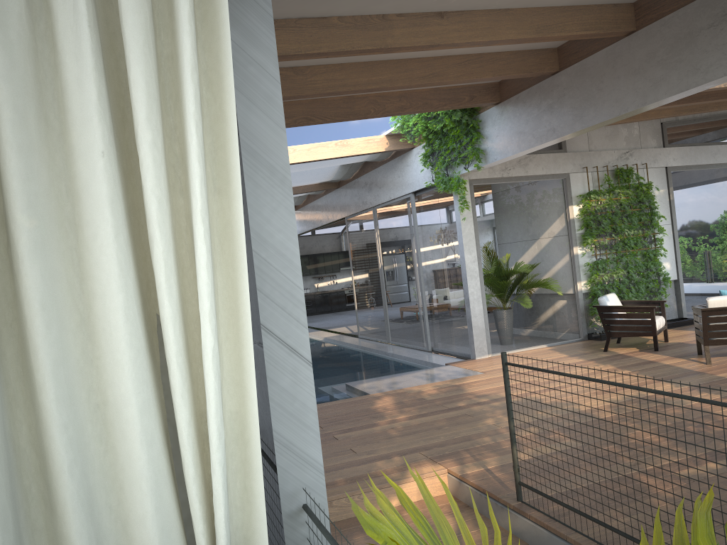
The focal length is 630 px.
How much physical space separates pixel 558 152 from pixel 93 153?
9.30 metres

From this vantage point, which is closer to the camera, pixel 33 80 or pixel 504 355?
pixel 33 80

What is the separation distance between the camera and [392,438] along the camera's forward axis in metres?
5.54

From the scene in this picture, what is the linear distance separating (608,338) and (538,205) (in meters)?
2.35

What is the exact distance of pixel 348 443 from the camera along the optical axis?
18.2 feet

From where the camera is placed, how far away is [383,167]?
11778mm

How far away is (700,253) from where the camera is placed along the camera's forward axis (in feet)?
35.6

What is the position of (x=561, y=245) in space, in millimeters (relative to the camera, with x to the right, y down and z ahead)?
(3106, -429, 9890)

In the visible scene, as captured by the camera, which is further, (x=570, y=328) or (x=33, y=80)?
(x=570, y=328)

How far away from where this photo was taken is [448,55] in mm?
6411

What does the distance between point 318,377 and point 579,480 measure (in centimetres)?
604

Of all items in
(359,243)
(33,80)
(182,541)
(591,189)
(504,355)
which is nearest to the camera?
(33,80)

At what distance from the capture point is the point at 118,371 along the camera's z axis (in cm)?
153

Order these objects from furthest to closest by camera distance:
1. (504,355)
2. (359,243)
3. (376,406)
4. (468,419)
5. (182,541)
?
(359,243) → (376,406) → (468,419) → (504,355) → (182,541)

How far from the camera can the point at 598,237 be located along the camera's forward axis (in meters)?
9.93

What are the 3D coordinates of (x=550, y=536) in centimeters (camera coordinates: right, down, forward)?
(102, 144, 342)

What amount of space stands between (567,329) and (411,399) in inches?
156

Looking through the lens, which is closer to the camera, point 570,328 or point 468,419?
point 468,419

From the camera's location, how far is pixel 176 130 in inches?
65.5

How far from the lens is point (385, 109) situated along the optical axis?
7441mm

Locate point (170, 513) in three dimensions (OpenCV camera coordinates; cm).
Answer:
(-49, 61, 159)

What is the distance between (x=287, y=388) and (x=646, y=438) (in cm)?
388

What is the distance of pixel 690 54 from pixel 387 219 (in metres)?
7.03
